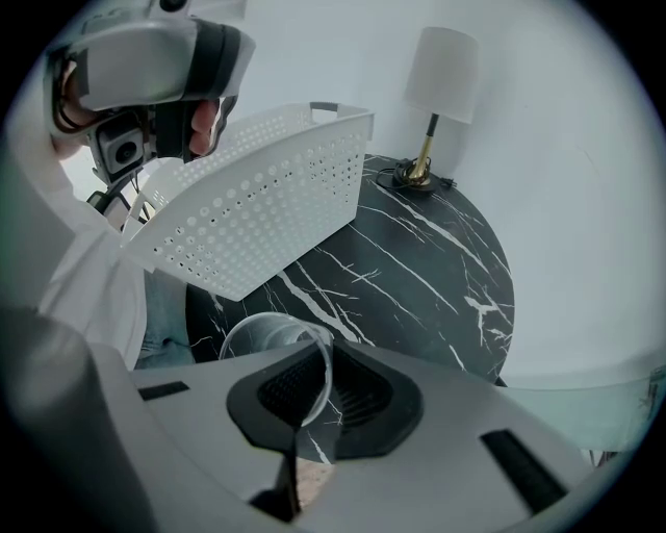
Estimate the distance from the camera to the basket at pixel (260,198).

About 156 millimetres

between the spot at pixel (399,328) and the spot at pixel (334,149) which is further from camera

The spot at pixel (399,328)

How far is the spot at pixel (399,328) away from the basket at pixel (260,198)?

About 268 millimetres

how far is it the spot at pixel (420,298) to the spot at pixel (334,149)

About 267 millimetres

